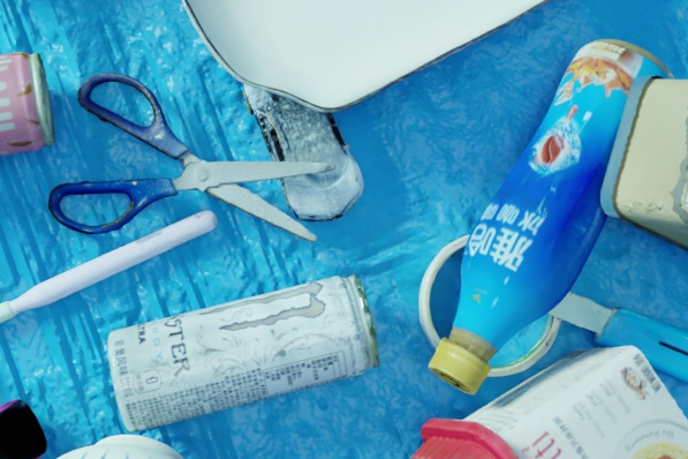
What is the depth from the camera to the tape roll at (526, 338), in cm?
63.5
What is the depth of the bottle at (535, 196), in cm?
60.5
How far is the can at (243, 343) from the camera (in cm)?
60.0
